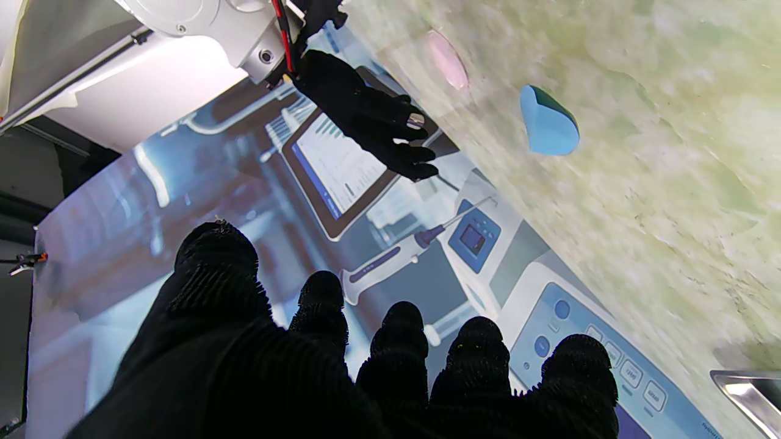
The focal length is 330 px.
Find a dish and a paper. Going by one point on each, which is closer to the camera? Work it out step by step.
Dish: at (448, 59), depth ~ 43.0 cm
Paper: at (548, 122), depth ~ 30.5 cm
Depths: 30.5 < 43.0
Closer to the camera: paper
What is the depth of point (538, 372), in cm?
53.7
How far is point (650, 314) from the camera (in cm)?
39.0
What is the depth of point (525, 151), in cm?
40.5
